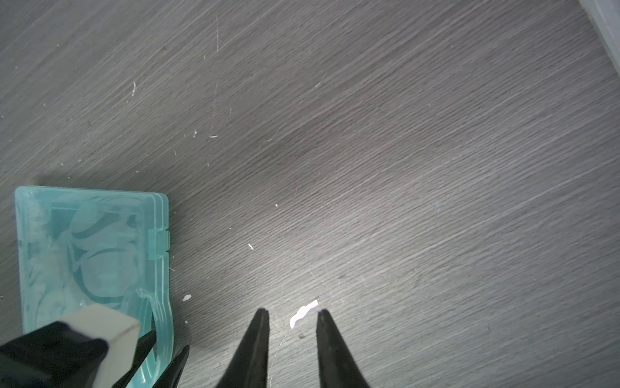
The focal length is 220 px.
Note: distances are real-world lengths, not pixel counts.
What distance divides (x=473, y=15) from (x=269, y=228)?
0.713ft

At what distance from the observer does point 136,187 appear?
0.21 metres

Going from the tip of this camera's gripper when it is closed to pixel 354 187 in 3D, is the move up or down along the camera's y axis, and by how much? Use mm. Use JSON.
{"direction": "up", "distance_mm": 57}

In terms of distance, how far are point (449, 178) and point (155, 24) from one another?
11.08 inches

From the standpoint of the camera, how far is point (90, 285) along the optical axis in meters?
0.22

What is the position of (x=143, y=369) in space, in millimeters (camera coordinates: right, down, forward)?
(-140, 145, 194)

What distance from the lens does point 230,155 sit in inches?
7.64

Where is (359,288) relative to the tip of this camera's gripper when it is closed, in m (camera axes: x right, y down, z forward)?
(0.050, 0.023, 0.089)

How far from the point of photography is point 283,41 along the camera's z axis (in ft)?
0.59

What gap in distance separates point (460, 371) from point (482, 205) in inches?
4.98

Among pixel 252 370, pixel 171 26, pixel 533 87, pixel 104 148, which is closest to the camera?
pixel 252 370

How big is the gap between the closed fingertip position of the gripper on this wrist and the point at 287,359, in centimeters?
13.8

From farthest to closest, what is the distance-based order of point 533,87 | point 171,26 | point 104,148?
1. point 104,148
2. point 171,26
3. point 533,87

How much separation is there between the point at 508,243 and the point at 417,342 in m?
0.10

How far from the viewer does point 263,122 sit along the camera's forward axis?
7.35 inches

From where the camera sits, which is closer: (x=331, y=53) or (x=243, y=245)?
(x=331, y=53)

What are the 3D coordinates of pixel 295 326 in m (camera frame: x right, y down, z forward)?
(-0.003, 0.110, 0.196)

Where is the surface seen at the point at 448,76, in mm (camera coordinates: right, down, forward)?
(112, -84, 163)

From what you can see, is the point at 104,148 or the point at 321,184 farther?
the point at 104,148

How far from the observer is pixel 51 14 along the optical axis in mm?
213

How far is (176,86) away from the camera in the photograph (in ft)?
0.65

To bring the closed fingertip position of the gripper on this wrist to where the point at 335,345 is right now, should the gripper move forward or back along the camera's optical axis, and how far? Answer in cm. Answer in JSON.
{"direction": "back", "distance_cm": 2.5}

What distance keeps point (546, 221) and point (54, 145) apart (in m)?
0.44

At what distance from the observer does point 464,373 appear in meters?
0.17

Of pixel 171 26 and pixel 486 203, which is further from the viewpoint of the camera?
pixel 171 26

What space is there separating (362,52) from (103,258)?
0.30 m

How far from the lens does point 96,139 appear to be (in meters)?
0.21
